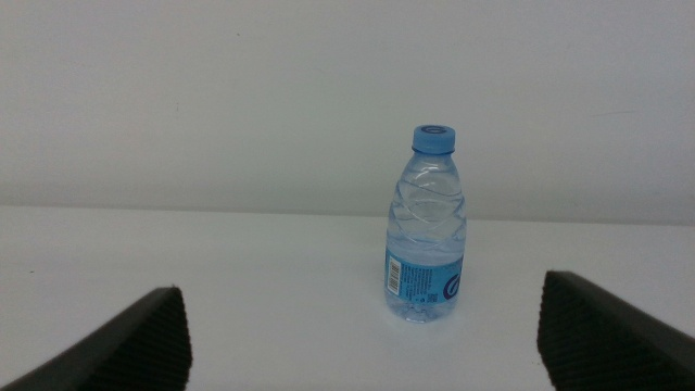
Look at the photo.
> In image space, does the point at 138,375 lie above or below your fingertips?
Below
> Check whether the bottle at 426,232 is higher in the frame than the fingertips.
Yes
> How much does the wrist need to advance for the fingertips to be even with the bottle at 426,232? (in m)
0.239 m
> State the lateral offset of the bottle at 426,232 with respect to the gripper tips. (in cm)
Right 5.4 cm
